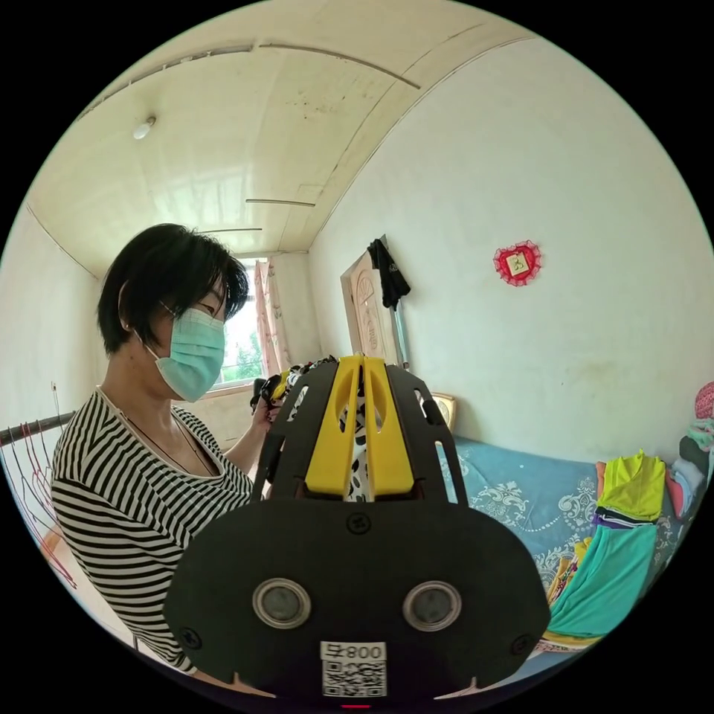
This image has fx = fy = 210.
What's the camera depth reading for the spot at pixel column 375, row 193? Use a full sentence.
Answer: The estimated depth of the spot at pixel column 375, row 193 from the camera is 1.72 m.
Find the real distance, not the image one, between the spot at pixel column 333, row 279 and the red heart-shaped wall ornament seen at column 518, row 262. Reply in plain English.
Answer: Straight-line distance, the spot at pixel column 333, row 279 to the red heart-shaped wall ornament seen at column 518, row 262: 2.48 m.
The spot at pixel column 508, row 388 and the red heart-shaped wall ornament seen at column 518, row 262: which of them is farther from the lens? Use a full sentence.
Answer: Of the spot at pixel column 508, row 388 and the red heart-shaped wall ornament seen at column 518, row 262, the one with the larger depth is the spot at pixel column 508, row 388.
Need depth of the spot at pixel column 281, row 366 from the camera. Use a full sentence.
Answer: The scene depth at the spot at pixel column 281, row 366 is 3.32 m.
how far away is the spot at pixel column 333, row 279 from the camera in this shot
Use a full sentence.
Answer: The estimated depth of the spot at pixel column 333, row 279 from the camera is 2.90 m.
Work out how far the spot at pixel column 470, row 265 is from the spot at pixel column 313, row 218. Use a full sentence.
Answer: distance from the spot at pixel column 470, row 265 to the spot at pixel column 313, row 218 is roughly 2.56 m
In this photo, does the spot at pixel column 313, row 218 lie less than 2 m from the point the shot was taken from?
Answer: No
